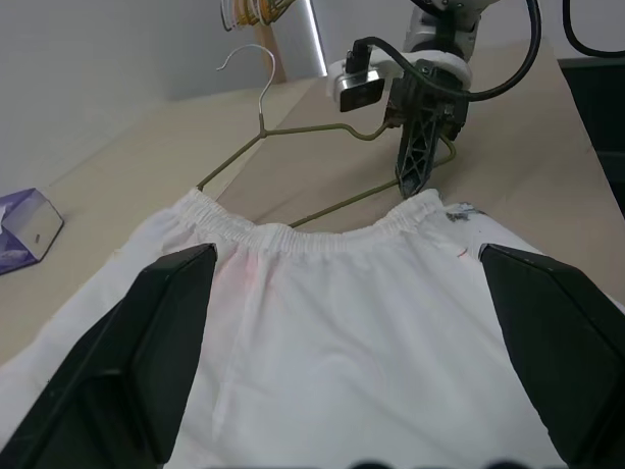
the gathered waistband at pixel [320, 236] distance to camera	34.0 cm
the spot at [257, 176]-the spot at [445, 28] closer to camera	The spot at [445, 28]
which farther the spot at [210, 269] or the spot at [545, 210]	The spot at [545, 210]
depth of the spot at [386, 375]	22.7 cm
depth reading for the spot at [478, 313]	23.2 cm
